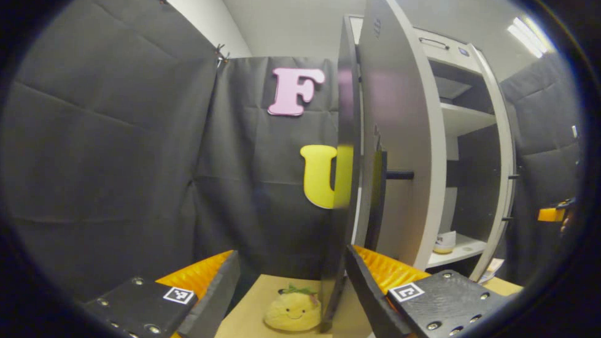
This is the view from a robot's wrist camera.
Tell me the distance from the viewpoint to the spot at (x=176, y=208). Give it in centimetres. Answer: Maybe 77.1 centimetres.
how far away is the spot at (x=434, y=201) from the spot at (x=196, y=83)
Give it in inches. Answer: Around 42.5 inches.
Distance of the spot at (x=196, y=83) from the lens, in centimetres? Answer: It's 81.5 centimetres away.
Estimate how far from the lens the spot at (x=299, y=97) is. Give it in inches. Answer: Looks like 39.6 inches.
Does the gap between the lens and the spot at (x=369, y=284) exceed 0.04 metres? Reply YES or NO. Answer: YES.
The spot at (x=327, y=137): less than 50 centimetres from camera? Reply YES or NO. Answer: NO.
